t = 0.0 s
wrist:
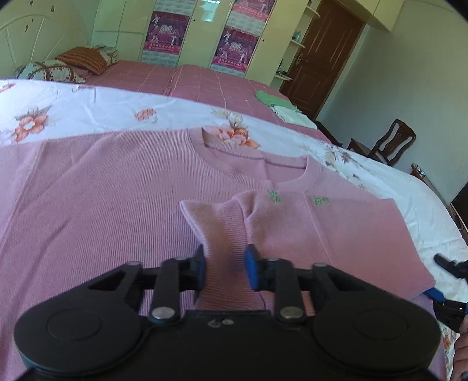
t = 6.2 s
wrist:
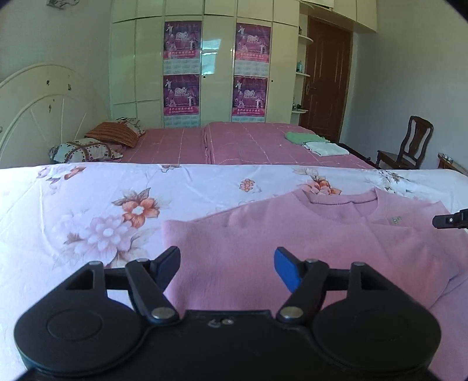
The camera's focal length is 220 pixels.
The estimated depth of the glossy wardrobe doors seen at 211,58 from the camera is 6.2 ft.
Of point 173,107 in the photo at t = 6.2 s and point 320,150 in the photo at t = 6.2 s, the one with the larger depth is point 173,107 in the photo at t = 6.2 s.
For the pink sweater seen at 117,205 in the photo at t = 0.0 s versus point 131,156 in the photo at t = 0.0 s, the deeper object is point 131,156 in the photo at t = 0.0 s.
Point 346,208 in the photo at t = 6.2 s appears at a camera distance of 1.0 ft.
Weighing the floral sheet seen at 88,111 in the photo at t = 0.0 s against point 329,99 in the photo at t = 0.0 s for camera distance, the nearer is the floral sheet seen at 88,111 in the photo at t = 0.0 s.
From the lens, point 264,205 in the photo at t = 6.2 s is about 0.9 ft away.
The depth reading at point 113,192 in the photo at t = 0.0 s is 0.5 ft.
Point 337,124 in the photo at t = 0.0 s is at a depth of 9.1 ft.
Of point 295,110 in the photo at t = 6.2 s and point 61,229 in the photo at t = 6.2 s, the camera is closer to point 61,229 in the photo at t = 6.2 s.
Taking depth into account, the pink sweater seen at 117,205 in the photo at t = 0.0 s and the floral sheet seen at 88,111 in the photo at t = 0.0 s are 0.6 ft apart.
